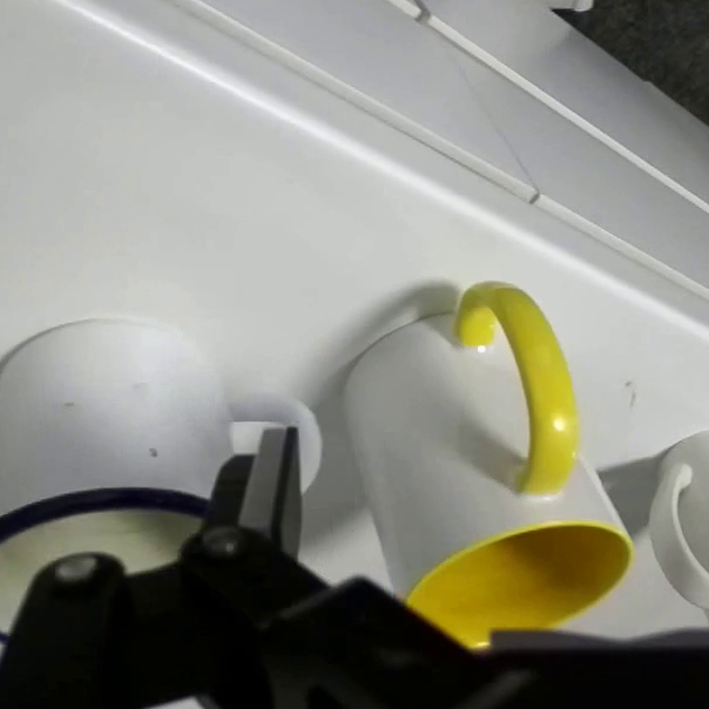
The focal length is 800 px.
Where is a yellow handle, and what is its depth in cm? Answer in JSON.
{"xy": [492, 299], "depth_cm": 26.2}
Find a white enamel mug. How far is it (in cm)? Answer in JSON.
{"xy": [498, 522], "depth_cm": 24.5}
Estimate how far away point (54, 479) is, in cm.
22.1
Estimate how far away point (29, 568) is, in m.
0.23
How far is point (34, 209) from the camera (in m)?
0.24
